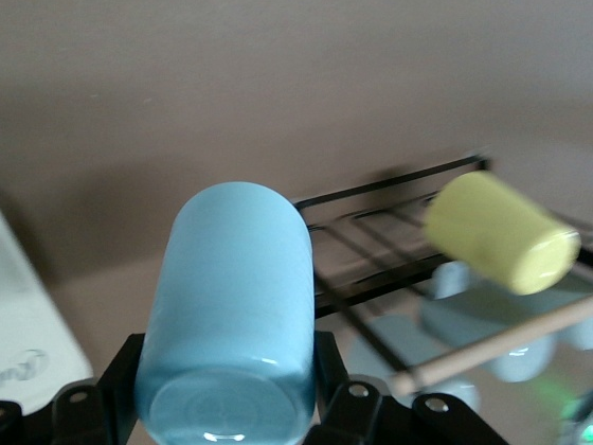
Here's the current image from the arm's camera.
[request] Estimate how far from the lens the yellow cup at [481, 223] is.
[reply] The depth is 12.3 inches.
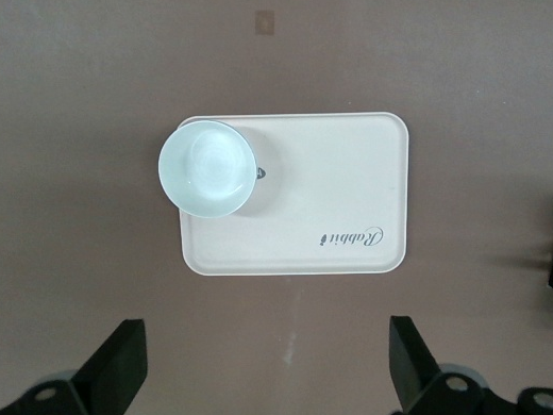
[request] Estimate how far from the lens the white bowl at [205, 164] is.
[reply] The depth is 21.1 inches.
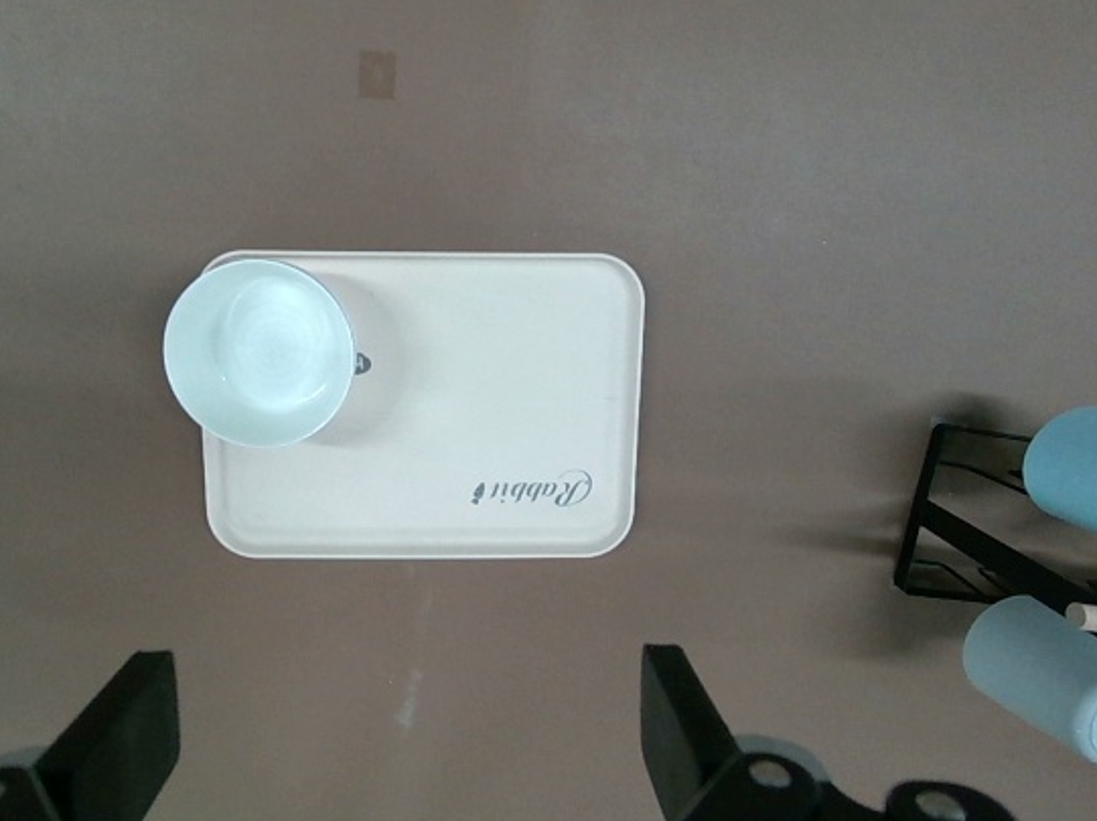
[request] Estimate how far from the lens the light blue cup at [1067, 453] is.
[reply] The depth is 18.1 inches.
